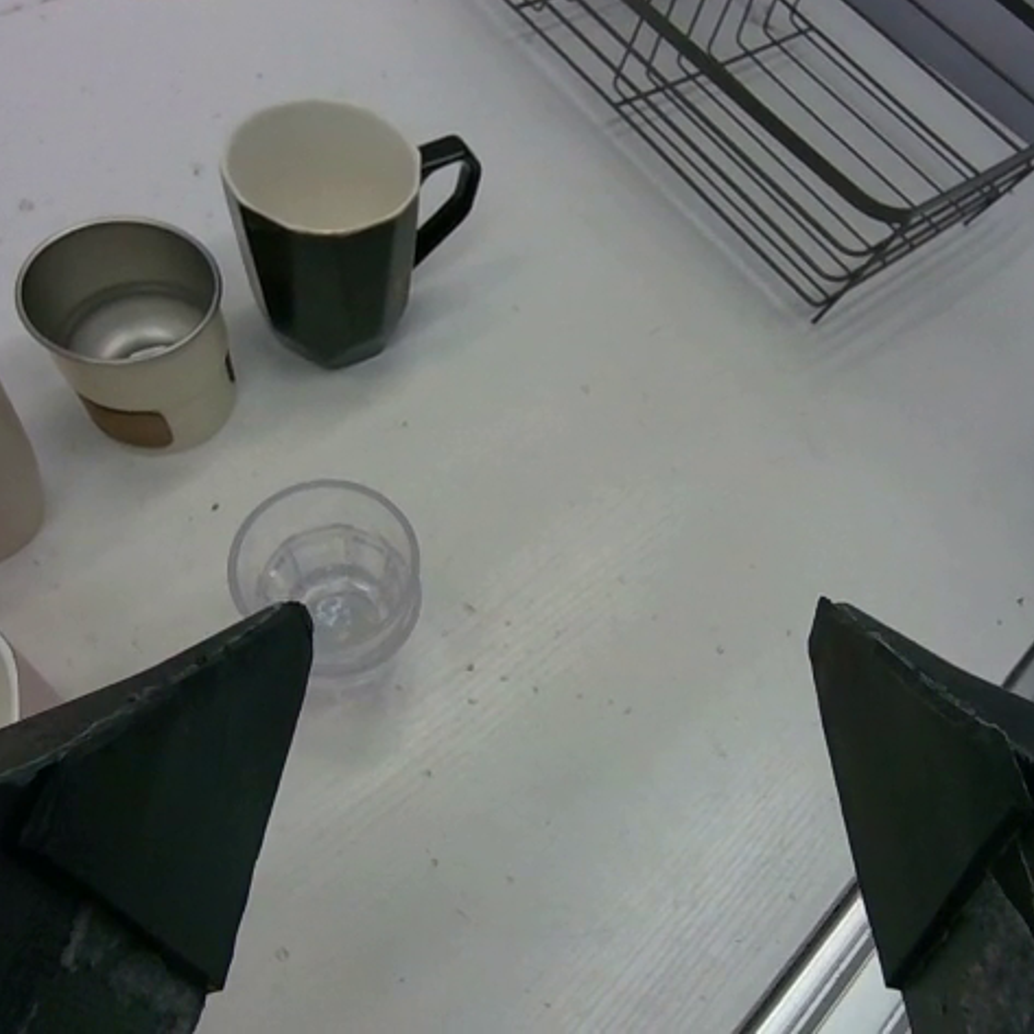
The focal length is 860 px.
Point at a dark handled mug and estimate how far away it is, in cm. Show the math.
Position in the image: (320, 175)
Edge pixels: (264, 310), (383, 122)
Span in pixels = √((383 − 264)² + (310 − 122)²) = 222 px
Real span ≈ 10.3 cm
Distance = focal length × real span / span in pixels = 860 × 10.3 / 222 = 39.9 cm
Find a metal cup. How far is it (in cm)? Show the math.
Position in the image: (116, 291)
Edge pixels: (68, 382), (219, 274)
Span in pixels = √((219 − 68)² + (382 − 274)²) = 186 px
Real span ≈ 7.6 cm
Distance = focal length × real span / span in pixels = 860 × 7.6 / 186 = 35.1 cm
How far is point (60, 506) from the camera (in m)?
0.39
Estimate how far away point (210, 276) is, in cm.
37.0
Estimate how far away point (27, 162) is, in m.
0.46
